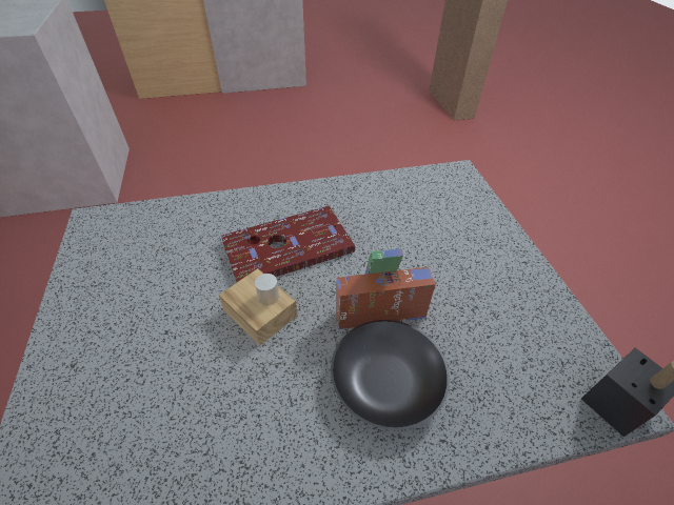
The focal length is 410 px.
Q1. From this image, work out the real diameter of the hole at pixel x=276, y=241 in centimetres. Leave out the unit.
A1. 3.2

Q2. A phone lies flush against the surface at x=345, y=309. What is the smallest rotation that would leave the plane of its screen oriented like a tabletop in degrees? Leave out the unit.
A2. 90

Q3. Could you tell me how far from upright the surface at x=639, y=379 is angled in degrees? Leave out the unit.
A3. 89

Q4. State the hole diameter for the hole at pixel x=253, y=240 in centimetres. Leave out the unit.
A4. 2.1

